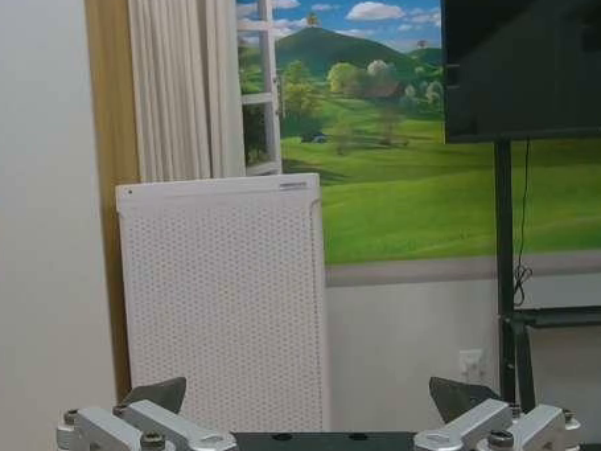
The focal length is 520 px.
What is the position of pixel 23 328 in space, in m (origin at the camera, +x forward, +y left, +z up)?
(1.460, 0.804, -0.298)

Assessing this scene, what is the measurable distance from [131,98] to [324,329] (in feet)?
3.319

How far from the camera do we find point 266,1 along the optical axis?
1.923m

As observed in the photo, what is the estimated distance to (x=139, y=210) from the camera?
4.632ft

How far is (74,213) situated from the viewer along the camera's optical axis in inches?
57.07

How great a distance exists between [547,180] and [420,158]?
44.5 cm

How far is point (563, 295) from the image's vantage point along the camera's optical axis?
1.861 meters

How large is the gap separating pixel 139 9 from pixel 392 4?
872 mm

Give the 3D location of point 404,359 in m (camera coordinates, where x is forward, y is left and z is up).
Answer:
(1.897, -0.382, -0.491)

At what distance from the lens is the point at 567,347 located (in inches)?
73.20

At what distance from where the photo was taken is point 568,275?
1.860 m

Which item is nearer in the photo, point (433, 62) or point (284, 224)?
point (284, 224)

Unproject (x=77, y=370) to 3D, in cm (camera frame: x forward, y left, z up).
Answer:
(145.2, 64.4, -41.9)

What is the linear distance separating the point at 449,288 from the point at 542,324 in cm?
36.3

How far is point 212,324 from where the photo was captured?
140.3cm

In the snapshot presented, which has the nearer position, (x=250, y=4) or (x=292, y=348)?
(x=292, y=348)

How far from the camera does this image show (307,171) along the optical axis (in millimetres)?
1882

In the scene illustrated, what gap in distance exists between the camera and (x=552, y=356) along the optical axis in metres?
1.862

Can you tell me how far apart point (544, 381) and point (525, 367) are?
1.145 feet

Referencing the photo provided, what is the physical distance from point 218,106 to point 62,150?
540 mm

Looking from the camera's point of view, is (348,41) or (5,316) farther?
(348,41)
